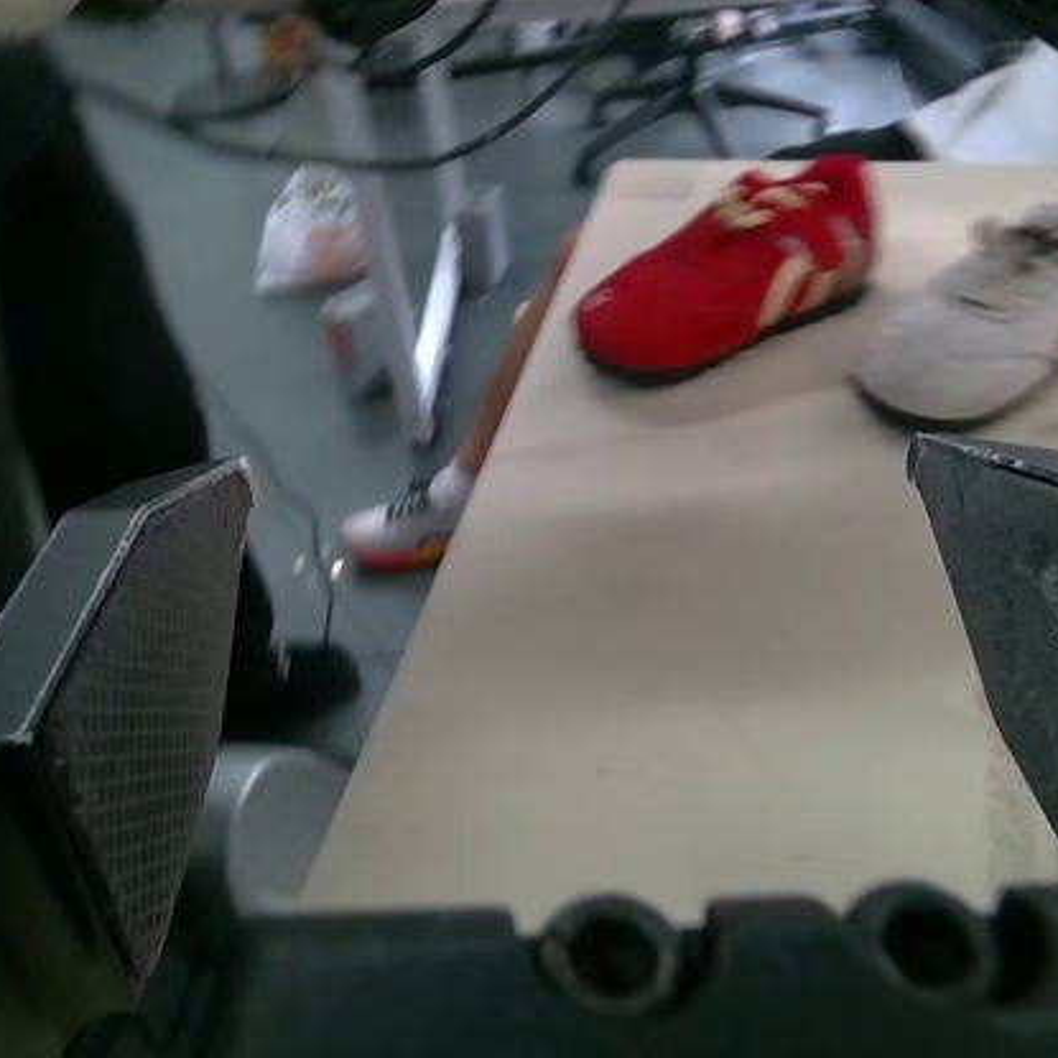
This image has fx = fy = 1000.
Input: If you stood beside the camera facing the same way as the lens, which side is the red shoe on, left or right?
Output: right
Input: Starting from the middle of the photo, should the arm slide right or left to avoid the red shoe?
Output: left
